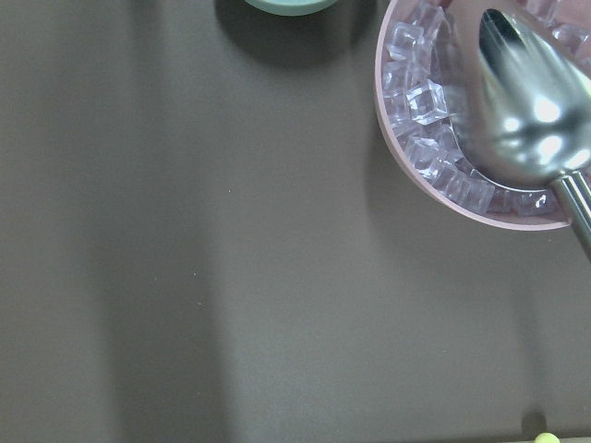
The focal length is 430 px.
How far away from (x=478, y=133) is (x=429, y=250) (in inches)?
4.60

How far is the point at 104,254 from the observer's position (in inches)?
14.10

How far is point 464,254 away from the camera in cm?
36.9

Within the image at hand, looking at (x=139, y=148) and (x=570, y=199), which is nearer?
(x=570, y=199)

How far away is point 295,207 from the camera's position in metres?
0.364

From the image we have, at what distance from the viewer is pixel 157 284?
36.0cm

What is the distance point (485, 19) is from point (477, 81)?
0.155 feet

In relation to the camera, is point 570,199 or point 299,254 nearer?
point 570,199

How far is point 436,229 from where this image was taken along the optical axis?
36.8cm

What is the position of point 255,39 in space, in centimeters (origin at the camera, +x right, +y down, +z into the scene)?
(-3.5, -15.4, 36.2)

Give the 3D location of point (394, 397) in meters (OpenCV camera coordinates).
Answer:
(0.084, 0.153, 0.367)

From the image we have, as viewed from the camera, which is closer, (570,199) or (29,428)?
(570,199)

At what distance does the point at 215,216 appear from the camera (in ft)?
1.185

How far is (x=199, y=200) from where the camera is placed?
1.183 ft

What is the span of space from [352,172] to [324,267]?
3.34 inches

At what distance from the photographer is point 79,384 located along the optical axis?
1.173ft

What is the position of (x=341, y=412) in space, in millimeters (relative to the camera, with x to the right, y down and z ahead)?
(38, 165, 366)

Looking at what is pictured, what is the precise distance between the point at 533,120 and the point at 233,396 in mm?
309

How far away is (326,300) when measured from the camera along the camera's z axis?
365 mm

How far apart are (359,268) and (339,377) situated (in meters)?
0.096

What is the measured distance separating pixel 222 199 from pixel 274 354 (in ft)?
0.457
